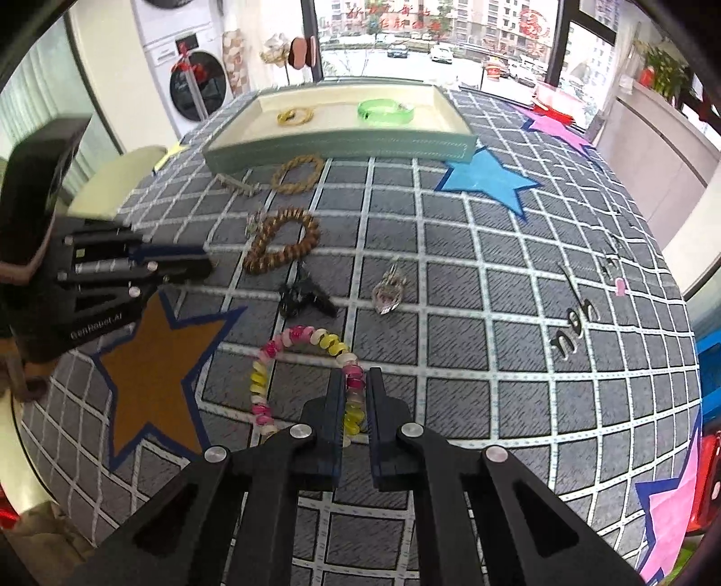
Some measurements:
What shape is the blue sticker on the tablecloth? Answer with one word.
Star
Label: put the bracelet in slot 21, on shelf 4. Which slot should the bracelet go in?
Slot 21
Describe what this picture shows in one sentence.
A black robot gripper reaches over a table with a checked grey cloth, where bracelets, hair ties and other small accessories lie in front of a shallow tray, with a second gripper at the left and a window behind.
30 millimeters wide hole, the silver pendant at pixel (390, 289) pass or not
yes
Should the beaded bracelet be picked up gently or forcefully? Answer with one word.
Gently
